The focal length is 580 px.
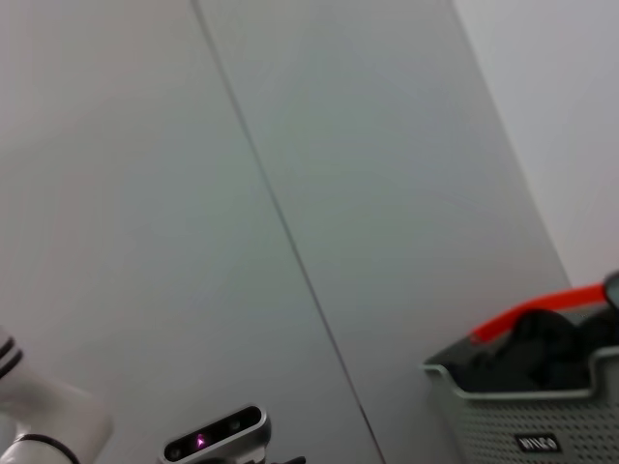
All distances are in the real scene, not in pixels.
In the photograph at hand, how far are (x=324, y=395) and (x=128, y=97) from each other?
48.2 centimetres

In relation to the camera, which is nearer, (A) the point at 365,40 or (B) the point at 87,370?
(B) the point at 87,370

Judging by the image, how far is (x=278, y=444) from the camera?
0.772 meters

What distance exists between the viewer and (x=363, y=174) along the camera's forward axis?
86.6 cm

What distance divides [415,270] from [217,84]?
1.283 ft

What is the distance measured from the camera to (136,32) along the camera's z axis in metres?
0.808

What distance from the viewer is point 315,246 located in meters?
0.827

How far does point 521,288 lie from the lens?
0.913 metres

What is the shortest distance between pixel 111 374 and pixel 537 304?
0.593 m

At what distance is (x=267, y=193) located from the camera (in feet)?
2.688

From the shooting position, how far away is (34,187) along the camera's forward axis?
2.418 ft

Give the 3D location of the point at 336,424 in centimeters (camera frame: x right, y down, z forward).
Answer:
(2.8, 26.0, 79.8)

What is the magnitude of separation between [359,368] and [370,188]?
26.0cm

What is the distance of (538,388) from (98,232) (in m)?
0.549

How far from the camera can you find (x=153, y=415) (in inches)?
28.92

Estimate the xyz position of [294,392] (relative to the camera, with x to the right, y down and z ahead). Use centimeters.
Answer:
(-2.9, 21.4, 78.7)

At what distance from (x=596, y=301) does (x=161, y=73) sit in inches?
26.19

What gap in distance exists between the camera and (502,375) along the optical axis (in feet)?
2.196

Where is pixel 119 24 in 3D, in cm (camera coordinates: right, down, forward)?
(-26.7, -28.4, 80.3)

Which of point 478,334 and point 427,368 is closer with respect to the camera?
point 427,368
